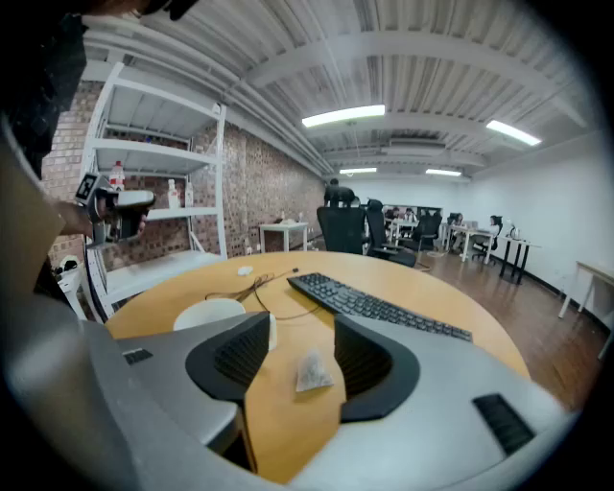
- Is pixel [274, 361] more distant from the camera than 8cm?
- yes
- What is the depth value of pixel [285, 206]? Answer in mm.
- Depth: 3010mm.
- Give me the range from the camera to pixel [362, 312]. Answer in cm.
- Close to 26.1cm.
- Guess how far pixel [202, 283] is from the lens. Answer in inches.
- Its depth is about 16.8in.
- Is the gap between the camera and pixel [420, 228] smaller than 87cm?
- no
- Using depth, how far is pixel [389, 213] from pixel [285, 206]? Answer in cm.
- Somewhere around 322.9cm.
